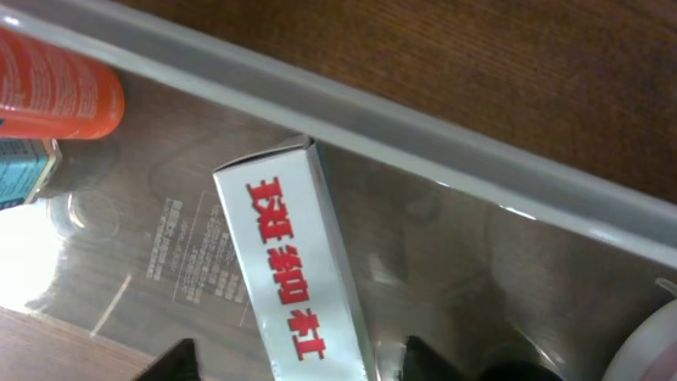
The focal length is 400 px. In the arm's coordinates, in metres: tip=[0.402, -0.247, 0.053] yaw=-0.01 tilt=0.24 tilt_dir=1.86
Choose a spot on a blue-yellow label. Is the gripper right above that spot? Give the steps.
Blue-yellow label: at (20, 157)
Where the gripper would land: (301, 350)
Offset right in the picture ≈ -0.089 m
Offset up in the picture ≈ 0.045 m
Picture right, in the arm's axes = (cos(yaw), sin(yaw)) = (cos(-0.01), sin(-0.01)) = (1.000, -0.010)
Picture up, in the arm's axes = (-sin(yaw), cos(yaw)) = (0.010, 1.000)
Move = offset right × picture right + offset up × picture up = -0.089 × (1.000, -0.010) + 0.045 × (0.010, 1.000) = (-0.089, 0.046) m
New position = tip + move = (0.402, -0.247) + (-0.089, 0.046) = (0.313, -0.201) m
Distance to move = √((-0.089)² + 0.046²) = 0.100 m
Lined up (within 0.02 m)? 0.100 ≥ 0.02, so no
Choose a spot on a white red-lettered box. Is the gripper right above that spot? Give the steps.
White red-lettered box: at (272, 186)
Where the gripper would land: (301, 350)
Offset right in the picture ≈ -0.007 m
Offset up in the picture ≈ 0.041 m
Picture right, in the arm's axes = (cos(yaw), sin(yaw)) = (cos(-0.01), sin(-0.01)) = (1.000, -0.010)
Picture up, in the arm's axes = (-sin(yaw), cos(yaw)) = (0.010, 1.000)
Move = offset right × picture right + offset up × picture up = -0.007 × (1.000, -0.010) + 0.041 × (0.010, 1.000) = (-0.007, 0.041) m
New position = tip + move = (0.402, -0.247) + (-0.007, 0.041) = (0.395, -0.206) m
Distance to move = √((-0.007)² + 0.041²) = 0.042 m
Lined up (within 0.02 m)? 0.042 ≥ 0.02, so no
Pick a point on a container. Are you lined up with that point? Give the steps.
Container: at (1, 85)
Where the gripper would land: (301, 350)
Offset right in the picture ≈ -0.065 m
Offset up in the picture ≈ 0.062 m
Picture right, in the arm's axes = (cos(yaw), sin(yaw)) = (cos(-0.01), sin(-0.01)) = (1.000, -0.010)
Picture up, in the arm's axes = (-sin(yaw), cos(yaw)) = (0.010, 1.000)
Move = offset right × picture right + offset up × picture up = -0.065 × (1.000, -0.010) + 0.062 × (0.010, 1.000) = (-0.064, 0.063) m
New position = tip + move = (0.402, -0.247) + (-0.064, 0.063) = (0.338, -0.184) m
Distance to move = √((-0.064)² + 0.063²) = 0.090 m
Lined up (within 0.02 m)? 0.090 ≥ 0.02, so no
